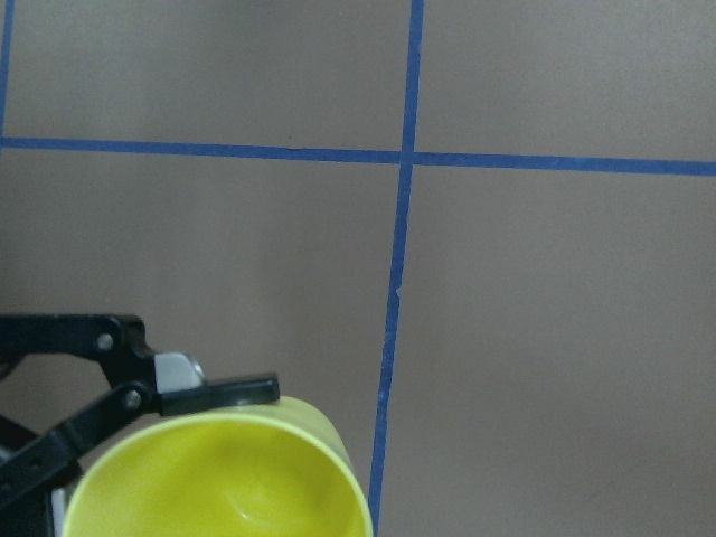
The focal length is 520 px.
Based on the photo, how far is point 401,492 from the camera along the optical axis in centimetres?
39.6

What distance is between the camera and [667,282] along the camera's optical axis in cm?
35.7

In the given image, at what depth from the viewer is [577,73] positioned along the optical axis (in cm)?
37.3

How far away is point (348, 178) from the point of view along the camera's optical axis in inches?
16.17

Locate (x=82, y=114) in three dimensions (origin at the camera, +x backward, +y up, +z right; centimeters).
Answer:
(-46.9, 13.8, -25.2)

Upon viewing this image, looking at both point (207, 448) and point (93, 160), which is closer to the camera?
point (207, 448)

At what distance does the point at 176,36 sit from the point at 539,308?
37.8cm

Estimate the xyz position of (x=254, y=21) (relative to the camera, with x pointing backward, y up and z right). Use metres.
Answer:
(-0.432, 0.205, -0.087)

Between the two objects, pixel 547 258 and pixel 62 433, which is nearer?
pixel 62 433

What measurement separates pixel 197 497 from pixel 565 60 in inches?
14.47

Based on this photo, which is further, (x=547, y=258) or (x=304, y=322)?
(x=304, y=322)

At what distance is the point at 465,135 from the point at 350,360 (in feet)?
0.639

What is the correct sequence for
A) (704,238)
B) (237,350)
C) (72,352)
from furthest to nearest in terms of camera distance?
(237,350) → (704,238) → (72,352)

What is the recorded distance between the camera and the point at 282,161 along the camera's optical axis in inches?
16.70

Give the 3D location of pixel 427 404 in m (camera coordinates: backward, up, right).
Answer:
(-0.393, -0.105, 0.053)

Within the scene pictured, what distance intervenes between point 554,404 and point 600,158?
18.0cm

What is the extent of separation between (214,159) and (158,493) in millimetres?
331

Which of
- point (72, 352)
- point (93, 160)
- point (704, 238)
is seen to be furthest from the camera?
point (93, 160)

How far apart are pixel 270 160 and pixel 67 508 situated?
317 millimetres

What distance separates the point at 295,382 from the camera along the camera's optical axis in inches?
16.43

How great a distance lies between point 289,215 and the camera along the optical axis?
16.60 inches

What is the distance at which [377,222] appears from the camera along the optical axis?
40.5cm

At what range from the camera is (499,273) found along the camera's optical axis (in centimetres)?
38.3
